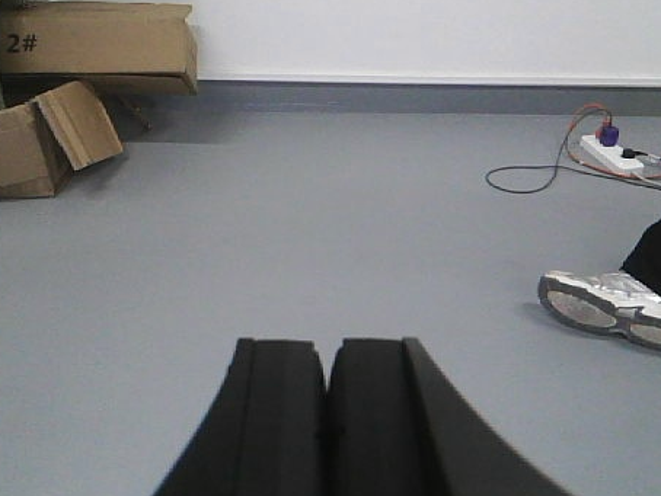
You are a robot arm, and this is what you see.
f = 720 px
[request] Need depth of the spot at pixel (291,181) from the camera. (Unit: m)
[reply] 1.97 metres
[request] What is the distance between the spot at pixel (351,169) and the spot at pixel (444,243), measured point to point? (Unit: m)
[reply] 0.42 metres
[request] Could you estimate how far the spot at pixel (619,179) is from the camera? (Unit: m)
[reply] 2.02 metres
